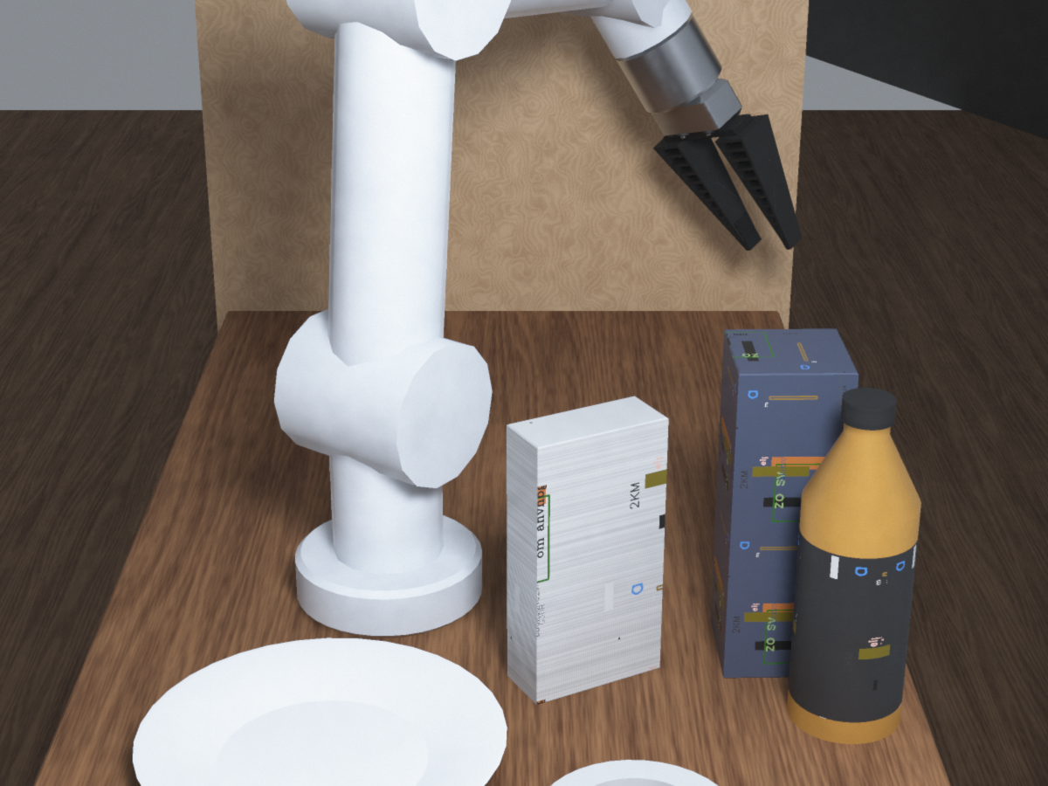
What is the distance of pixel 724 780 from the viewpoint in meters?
1.048

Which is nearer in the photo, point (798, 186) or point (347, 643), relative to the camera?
point (347, 643)

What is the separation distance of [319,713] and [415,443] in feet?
0.573

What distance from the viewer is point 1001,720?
2.530 m

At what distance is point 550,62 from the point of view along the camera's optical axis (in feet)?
5.393

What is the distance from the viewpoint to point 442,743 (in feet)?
3.505

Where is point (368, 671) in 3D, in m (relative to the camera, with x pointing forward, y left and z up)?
(1.131, 0.095, -0.171)

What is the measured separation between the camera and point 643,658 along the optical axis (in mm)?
1147

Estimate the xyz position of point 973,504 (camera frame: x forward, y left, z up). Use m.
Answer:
(3.133, -0.766, -0.190)

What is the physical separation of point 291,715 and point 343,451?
171mm

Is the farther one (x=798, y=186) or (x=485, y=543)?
(x=798, y=186)

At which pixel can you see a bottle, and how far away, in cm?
(854,581), 103.8 cm

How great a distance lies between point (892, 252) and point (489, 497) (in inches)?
122.78

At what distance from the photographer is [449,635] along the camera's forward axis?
3.917 feet

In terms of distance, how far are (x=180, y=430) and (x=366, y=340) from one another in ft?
1.310

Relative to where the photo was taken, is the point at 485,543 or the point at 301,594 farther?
the point at 485,543

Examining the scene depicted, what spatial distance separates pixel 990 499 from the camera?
10.329 feet

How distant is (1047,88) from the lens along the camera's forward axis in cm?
520.5
